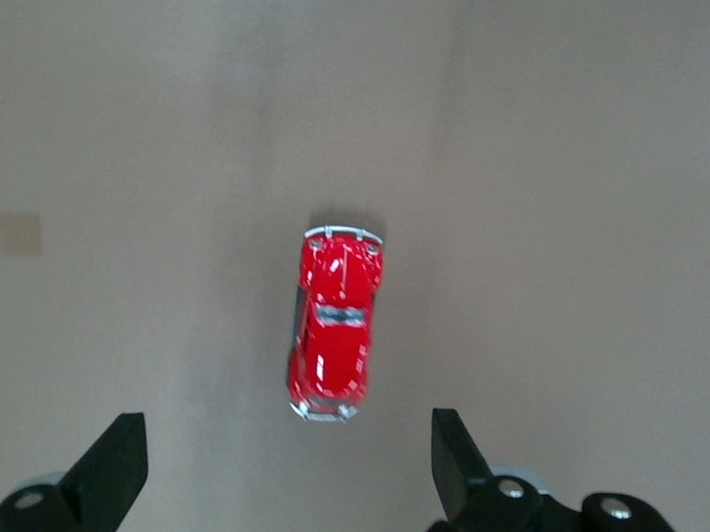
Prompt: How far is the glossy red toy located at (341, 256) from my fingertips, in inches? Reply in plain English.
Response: About 4.2 in straight-line.

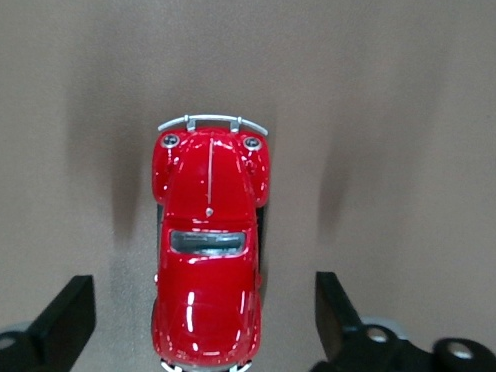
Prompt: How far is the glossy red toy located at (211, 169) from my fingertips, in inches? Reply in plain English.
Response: About 2.2 in straight-line.

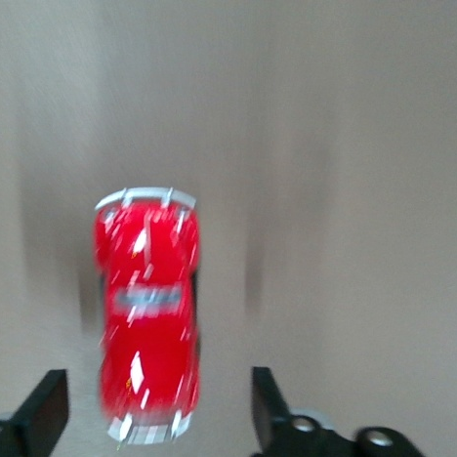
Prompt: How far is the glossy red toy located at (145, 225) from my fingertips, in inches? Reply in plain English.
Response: About 2.8 in straight-line.

